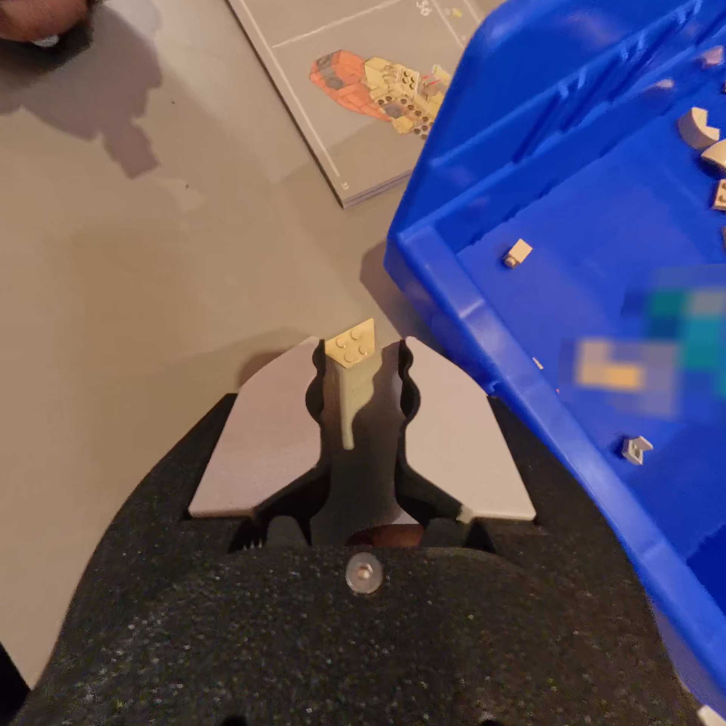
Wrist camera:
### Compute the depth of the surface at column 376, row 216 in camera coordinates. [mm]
About 161 mm.

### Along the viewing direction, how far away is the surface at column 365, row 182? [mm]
About 159 mm.

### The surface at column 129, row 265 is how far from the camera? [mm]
About 150 mm.

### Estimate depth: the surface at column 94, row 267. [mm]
About 149 mm.

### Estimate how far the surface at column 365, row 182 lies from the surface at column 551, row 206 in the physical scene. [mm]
About 101 mm.

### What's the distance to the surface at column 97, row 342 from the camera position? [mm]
About 145 mm.

